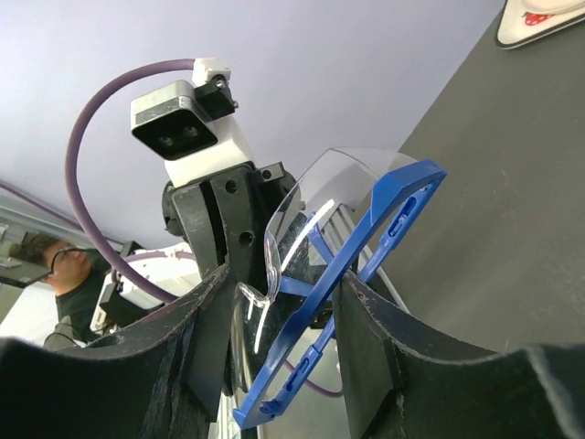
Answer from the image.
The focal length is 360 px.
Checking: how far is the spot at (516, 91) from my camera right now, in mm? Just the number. 487
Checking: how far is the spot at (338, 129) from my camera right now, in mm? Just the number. 688
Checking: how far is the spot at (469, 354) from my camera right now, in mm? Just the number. 64
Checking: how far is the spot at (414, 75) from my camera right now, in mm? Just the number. 653
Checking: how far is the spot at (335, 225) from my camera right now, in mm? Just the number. 138
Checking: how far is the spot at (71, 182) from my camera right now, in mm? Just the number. 212
